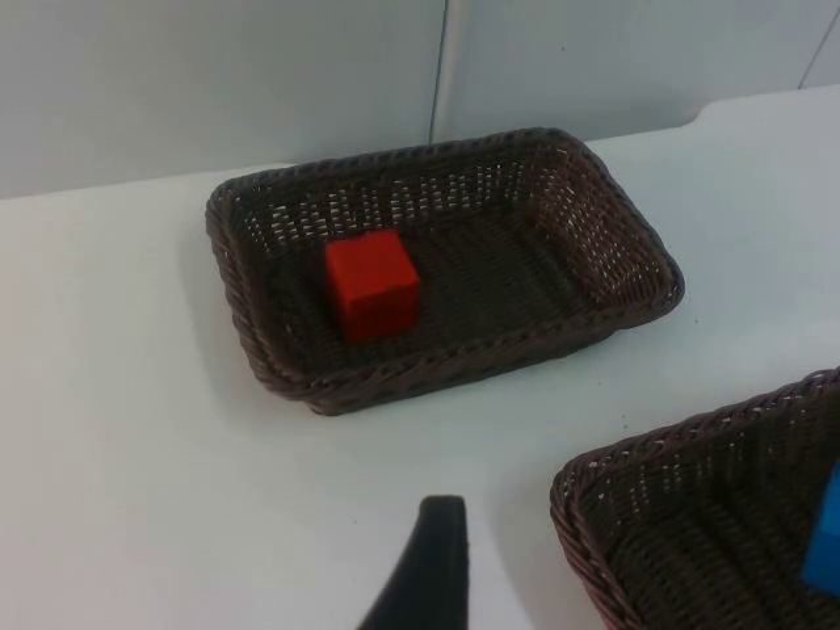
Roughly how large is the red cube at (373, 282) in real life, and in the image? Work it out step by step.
Actual size ≈ 7.0 cm
Edges: (361, 235), (387, 335)
Size in pixels = √((387 − 361)² + (335 − 235)²) = 103 px
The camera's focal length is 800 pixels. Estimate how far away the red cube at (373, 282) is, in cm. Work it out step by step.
Depth = focal length × actual size ÷ size in pixels = 800 × 7.0 ÷ 103 = 54.4 cm
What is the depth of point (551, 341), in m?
0.502
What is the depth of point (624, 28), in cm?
68.9
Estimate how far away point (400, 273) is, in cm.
51.8
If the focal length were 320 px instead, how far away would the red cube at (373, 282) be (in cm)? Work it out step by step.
Depth = focal length × actual size ÷ size in pixels = 320 × 7.0 ÷ 103 = 21.7 cm
